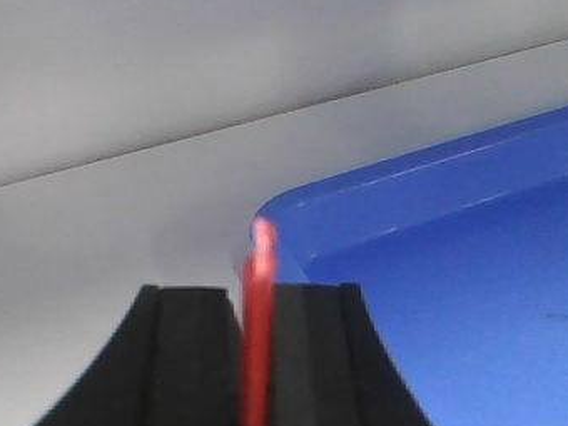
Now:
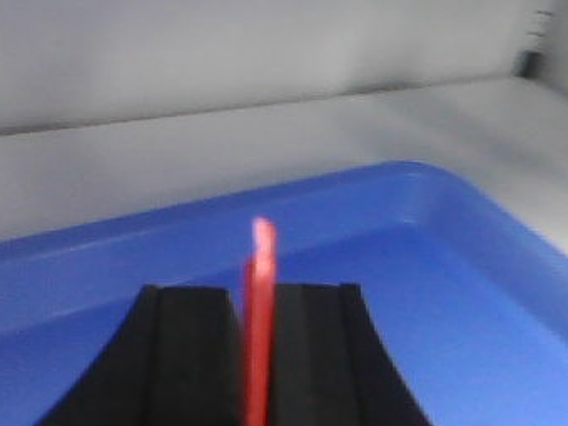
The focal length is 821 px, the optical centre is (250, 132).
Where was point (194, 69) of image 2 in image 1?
[490, 15]
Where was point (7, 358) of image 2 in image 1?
[359, 263]
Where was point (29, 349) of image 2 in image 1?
[375, 256]
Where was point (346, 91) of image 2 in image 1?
out of view
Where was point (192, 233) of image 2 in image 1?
[503, 153]
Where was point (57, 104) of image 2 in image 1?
[370, 66]
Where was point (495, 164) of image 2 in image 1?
out of view
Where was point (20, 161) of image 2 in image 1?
[346, 117]
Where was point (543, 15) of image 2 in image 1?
out of view
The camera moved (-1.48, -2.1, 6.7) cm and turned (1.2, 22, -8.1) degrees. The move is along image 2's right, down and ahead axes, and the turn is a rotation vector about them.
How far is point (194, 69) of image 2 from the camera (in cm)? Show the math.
In image 1: (490, 15)
Lens distortion: small
Corrected for the turn = (490, 15) rotated by (-1.2, -22, 8.1) degrees = (181, 48)
Shift in y = 48 - 69 = -21 px
Pixels from centre = 48 - 132 = -84 px
Depth = (focal length · move down - pixels from centre · move ahead) / shift = (821 · (-2.1) - (-84) · 6.7) / (-21) = (-1724.1 - (-562.8)) / (-21) = -1161.3 / (-21) = 55.3 cm
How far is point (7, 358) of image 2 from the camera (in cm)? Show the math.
In image 1: (359, 263)
Lens distortion: small
Corrected for the turn = (359, 263) rotated by (-1.2, -22, 8.1) degrees = (18, 276)
Shift in y = 276 - 358 = -82 px
Pixels from centre = 276 - 132 = 144 px
Depth = (focal length · move down - pixels from centre · move ahead) / shift = (821 · (-2.1) - 144 · 6.7) / (-82) = (-1724.1 - 964.8) / (-82) = -2688.9 / (-82) = 32.8 cm
